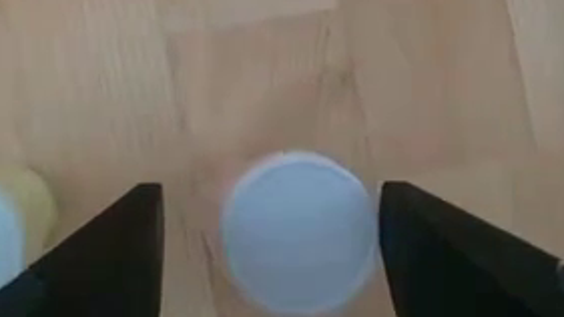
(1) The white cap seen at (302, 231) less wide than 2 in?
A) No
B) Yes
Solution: B
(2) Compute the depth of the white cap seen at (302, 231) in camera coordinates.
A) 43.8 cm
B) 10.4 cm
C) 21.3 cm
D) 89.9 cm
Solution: B
